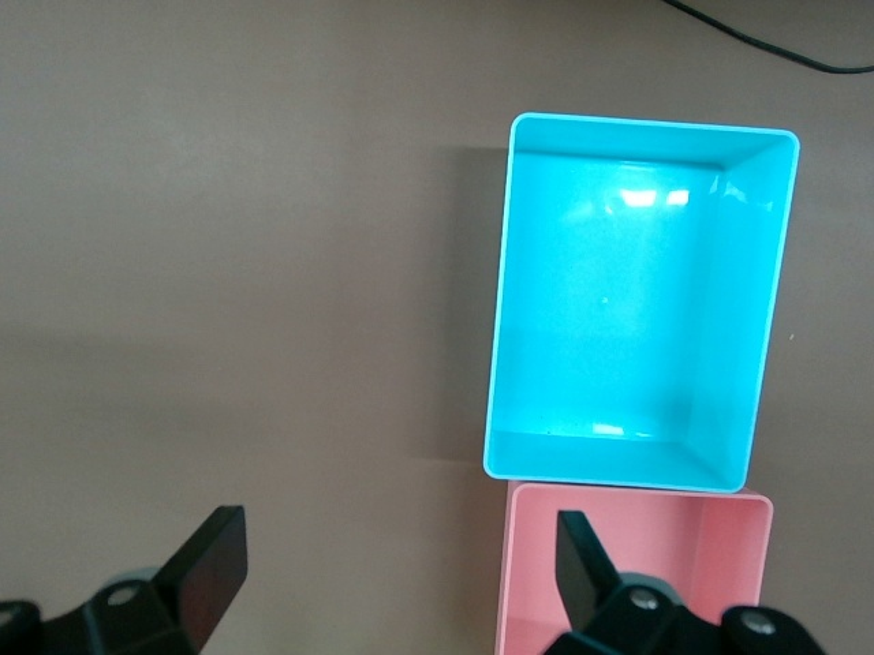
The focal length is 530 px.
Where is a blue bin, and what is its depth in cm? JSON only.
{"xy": [642, 249], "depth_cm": 55.2}
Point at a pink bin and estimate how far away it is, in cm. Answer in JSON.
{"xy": [702, 542], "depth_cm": 58.8}
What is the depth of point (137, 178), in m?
0.551
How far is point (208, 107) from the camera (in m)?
0.540
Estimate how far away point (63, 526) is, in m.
0.608
